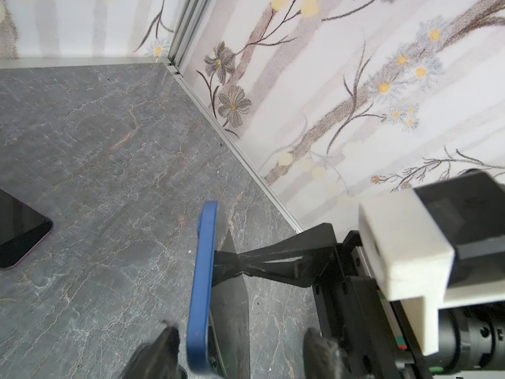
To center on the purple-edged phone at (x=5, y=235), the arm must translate left.
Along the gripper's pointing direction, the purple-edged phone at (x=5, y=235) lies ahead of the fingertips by 169 mm.
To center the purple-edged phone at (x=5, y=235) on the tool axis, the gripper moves 270 mm to the left and 66 mm down.
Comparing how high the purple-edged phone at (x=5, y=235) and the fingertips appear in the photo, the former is higher.
